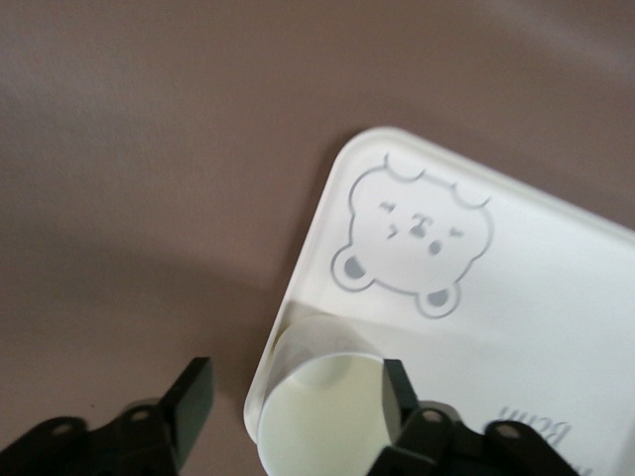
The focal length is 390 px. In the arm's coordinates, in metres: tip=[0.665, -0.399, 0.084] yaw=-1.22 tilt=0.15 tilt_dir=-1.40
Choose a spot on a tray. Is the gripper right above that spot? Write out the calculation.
Tray: at (556, 297)
Where the gripper would land: (290, 352)
Error right in the image ≈ 0.190 m
Error up in the image ≈ 0.008 m
Image right, in the arm's axes = (cos(yaw), sin(yaw)) = (cos(-1.22), sin(-1.22)) = (0.344, -0.939)
Image up, in the arm's axes = (-sin(yaw), cos(yaw)) = (0.939, 0.344)
Move = error right · image right + error up · image up = 0.190 · (0.344, -0.939) + 0.008 · (0.939, 0.344) = (0.073, -0.176) m
Target = tip + move = (0.665, -0.399) + (0.073, -0.176) = (0.738, -0.575) m
Length of the move = √(0.073² + (-0.176)²) = 0.191 m
Lined up (within 0.02 m)? 0.191 ≥ 0.02, so no
